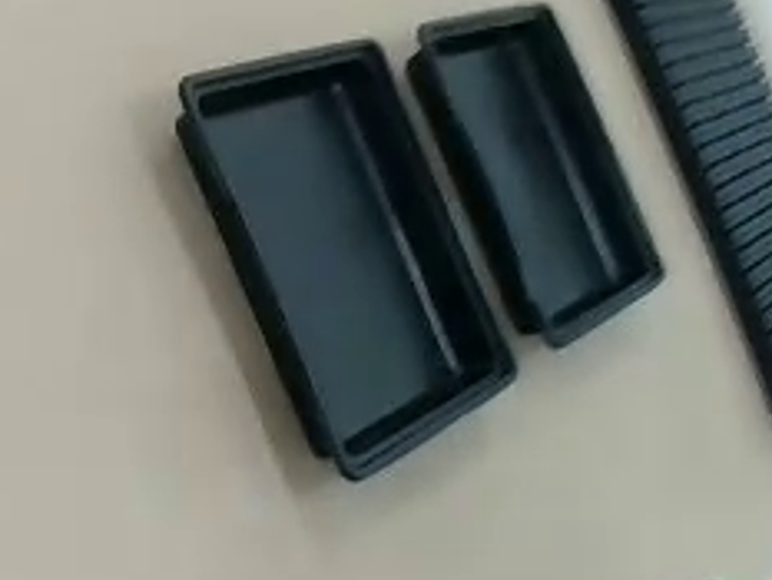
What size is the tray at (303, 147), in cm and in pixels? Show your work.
True size ~ 18.8 cm
Opposite edges: (266, 60), (426, 438)
Size in pixels = sqrt((426 - 266)**2 + (438 - 60)**2) = 410 px
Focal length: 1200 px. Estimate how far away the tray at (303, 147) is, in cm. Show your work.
Distance = focal length * true size / size in pixels = 1200 * 18.8 / 410 = 55.0 cm
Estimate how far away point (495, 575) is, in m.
0.586
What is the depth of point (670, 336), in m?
0.761
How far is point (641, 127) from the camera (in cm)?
80.9
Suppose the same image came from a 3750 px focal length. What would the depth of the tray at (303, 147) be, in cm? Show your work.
Distance = focal length * true size / size in pixels = 3750 * 18.8 / 410 = 172.0 cm
